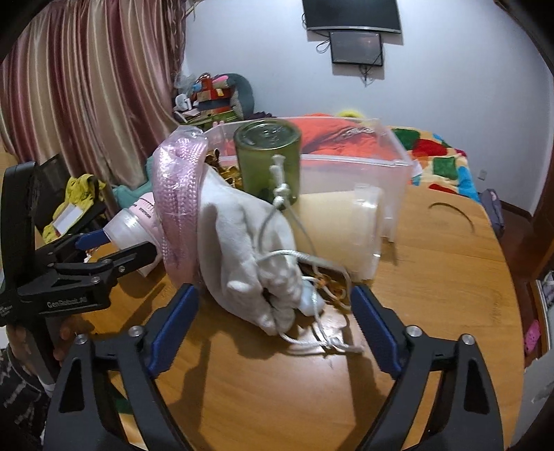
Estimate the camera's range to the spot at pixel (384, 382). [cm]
9.1 cm

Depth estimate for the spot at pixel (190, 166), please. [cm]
11.3 cm

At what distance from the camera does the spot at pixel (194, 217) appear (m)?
0.111 m

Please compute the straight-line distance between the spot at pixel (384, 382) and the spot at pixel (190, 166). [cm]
17.2 cm

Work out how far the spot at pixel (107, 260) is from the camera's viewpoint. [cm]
11.4 cm

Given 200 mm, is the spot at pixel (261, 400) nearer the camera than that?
yes

